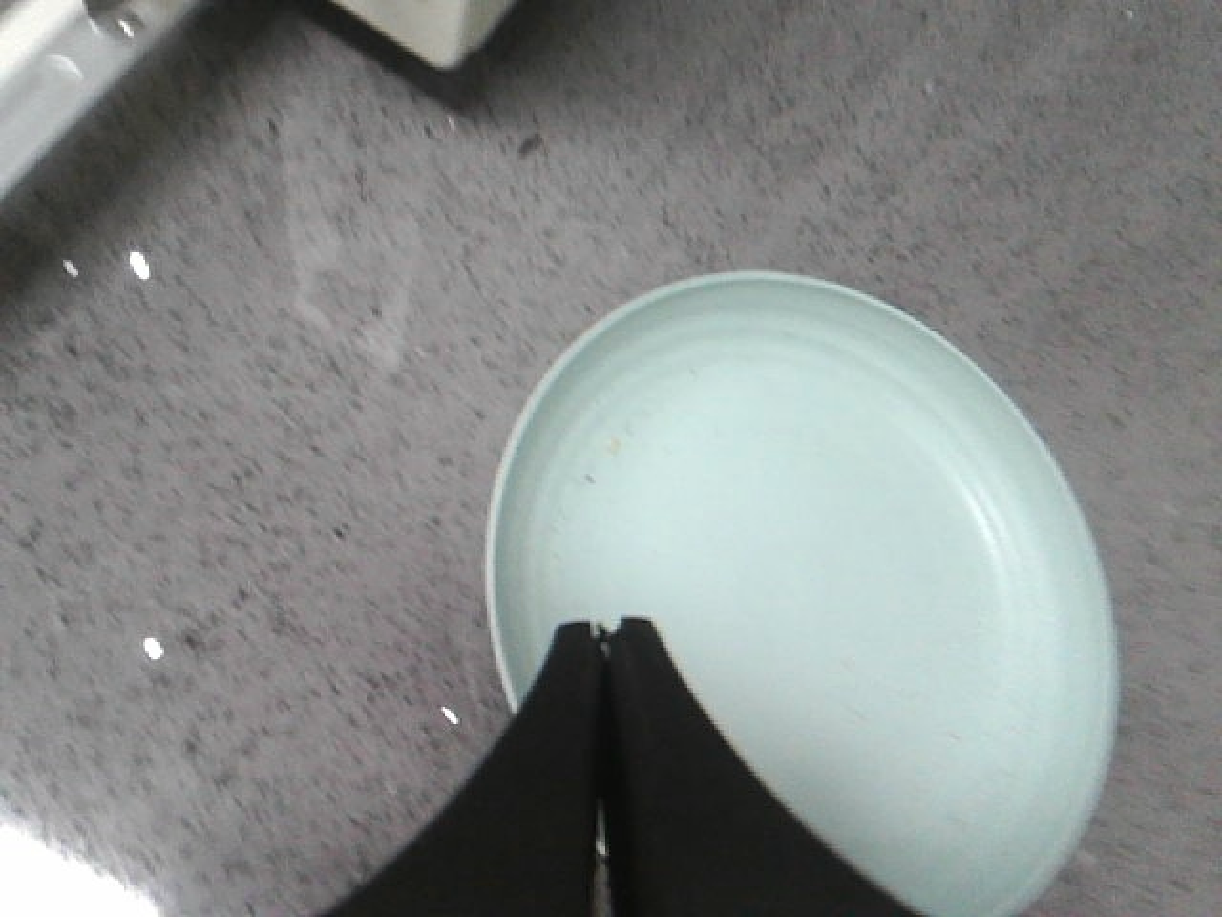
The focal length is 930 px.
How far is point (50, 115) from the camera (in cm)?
24.7
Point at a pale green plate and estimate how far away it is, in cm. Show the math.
Position in the image: (760, 467)
Opposite edges: (524, 415), (1113, 714)
Apparent size = sqrt((1113 - 524)**2 + (714 - 415)**2) = 661 px
Real size ~ 20.6 cm
Distance = focal length * real size / apparent size = 930 * 20.6 / 661 = 29.0 cm
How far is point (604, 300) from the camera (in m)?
0.32
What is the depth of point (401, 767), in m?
0.25
